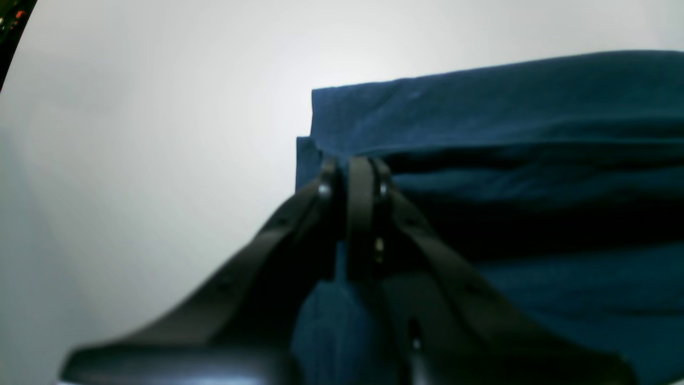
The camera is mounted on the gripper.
Input: Checking: how far is the point at (405, 55) from the point at (325, 38)?
Options: 0.115 m | 0.065 m
Output: 0.065 m
Input: Check which of the point at (97, 68) and the point at (325, 38) is farther from the camera.
Options: the point at (325, 38) | the point at (97, 68)
Output: the point at (97, 68)
Input: What distance is the point at (417, 107) from the camera at?
Options: 0.179 m | 0.089 m
Output: 0.179 m
Input: If I'm looking through this camera, how far away is the point at (297, 47)?
Options: 0.117 m | 0.226 m
Output: 0.226 m
Input: Depth of the point at (405, 55) from the viewer?
Options: 0.131 m | 0.203 m
Output: 0.203 m
Input: How far into the scene is the point at (313, 59), counting from the camera?
Options: 0.360 m | 0.590 m | 0.219 m
Output: 0.219 m
Input: How far do you reckon the point at (135, 279) is from the point at (297, 47)?
Options: 0.045 m | 0.212 m | 0.021 m | 0.098 m
Output: 0.212 m
